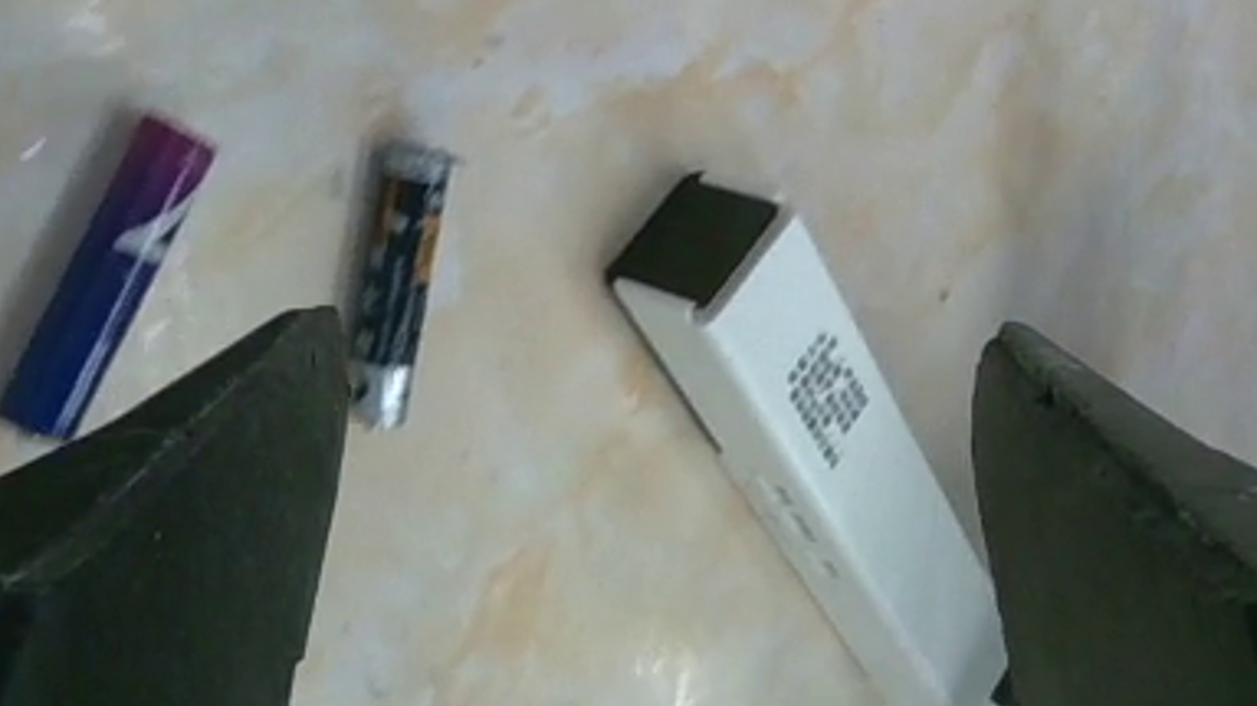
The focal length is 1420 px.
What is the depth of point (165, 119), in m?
0.183
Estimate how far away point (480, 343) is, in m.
0.235
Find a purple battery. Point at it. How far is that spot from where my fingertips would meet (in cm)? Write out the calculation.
Where the fingertips would meet: pixel (646, 359), depth ≈ 14.9 cm
Purple battery: pixel (165, 159), depth ≈ 18.2 cm
Ahead = object depth − fingertip depth = 18.2 − 14.9 = 3.3 cm
Right of the fingertips ≈ -6.2 cm
Down from the fingertips ≈ -2.1 cm
Total distance = √(ahead² + right² + down²) = √(3.3² + (-6.2)² + (-2.1)²) = 7.3 cm
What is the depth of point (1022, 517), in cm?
12.7
